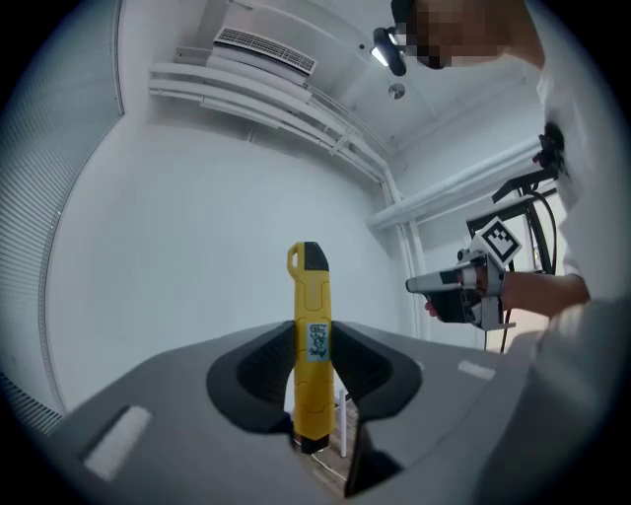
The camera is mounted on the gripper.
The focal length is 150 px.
Is the spot at pixel (273, 268) in front of the spot at pixel (315, 260), as seen from the camera? Return a boolean.

false

Not the pixel distance, the real one: how far is the spot at pixel (315, 312) from the spot at pixel (273, 268)?

82 centimetres

The spot at pixel (307, 207) — depth?

120 centimetres

Tell me: the spot at pixel (371, 301) or the spot at pixel (315, 312), which is nearer the camera?

the spot at pixel (315, 312)

Please report the distance between the lens and the spot at pixel (285, 114).

98 centimetres

Can you estimate how far the spot at pixel (315, 260) is from the spot at pixel (333, 218)?

125 centimetres

Estimate the real-world distance between the spot at pixel (285, 114) and the spot at pixel (371, 301).

179 centimetres

